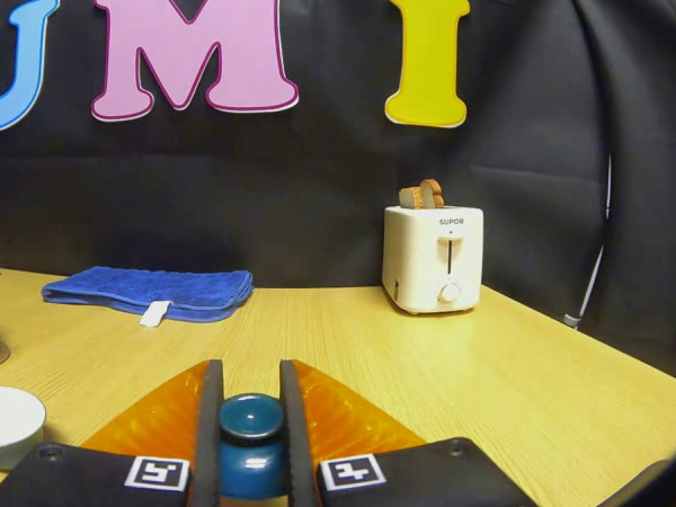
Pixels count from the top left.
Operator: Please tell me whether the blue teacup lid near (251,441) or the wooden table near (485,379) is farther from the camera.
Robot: the wooden table
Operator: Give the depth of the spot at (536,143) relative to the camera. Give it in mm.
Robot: approximately 587 mm
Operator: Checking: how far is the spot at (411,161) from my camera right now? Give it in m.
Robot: approximately 0.630 m
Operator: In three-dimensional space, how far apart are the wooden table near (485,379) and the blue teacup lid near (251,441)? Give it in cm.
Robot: approximately 29.3 cm
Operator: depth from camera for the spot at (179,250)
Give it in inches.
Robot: approximately 25.1 in
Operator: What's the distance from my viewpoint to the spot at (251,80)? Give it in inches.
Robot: approximately 20.7 in
